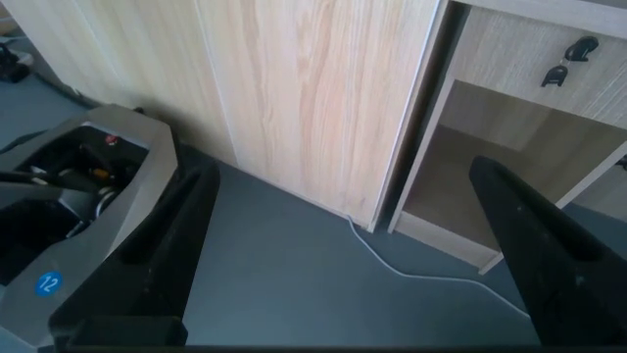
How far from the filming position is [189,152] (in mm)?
1102

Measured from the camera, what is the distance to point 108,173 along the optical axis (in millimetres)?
829

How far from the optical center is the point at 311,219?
1014 mm

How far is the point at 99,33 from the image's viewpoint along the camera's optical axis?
0.86m

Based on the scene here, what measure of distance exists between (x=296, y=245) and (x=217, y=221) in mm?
262

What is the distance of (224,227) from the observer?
989mm

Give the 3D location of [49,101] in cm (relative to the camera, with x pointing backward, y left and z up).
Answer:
(-133.4, 110.4, 33.6)

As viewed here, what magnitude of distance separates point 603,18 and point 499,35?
10.7 cm

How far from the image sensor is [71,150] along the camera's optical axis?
80.2 centimetres

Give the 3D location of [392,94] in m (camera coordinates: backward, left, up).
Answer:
(-0.557, -0.139, 0.151)

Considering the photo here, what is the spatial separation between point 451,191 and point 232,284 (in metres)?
0.68

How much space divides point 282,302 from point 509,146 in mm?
797

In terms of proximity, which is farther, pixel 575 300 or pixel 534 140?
pixel 534 140

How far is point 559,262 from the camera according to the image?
8.0 centimetres

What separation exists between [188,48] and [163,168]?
28.3 cm

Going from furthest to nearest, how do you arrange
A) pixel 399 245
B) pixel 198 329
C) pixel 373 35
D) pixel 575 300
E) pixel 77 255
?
pixel 399 245
pixel 198 329
pixel 77 255
pixel 373 35
pixel 575 300

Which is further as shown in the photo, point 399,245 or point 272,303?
point 399,245

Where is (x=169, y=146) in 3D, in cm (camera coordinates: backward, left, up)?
(-80.4, 35.7, 8.7)

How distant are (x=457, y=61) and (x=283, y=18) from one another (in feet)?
0.97

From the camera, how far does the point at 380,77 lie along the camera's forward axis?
54.3cm

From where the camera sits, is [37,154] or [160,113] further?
[160,113]

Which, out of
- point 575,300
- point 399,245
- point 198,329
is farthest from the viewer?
point 399,245

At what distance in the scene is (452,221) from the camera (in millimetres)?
874
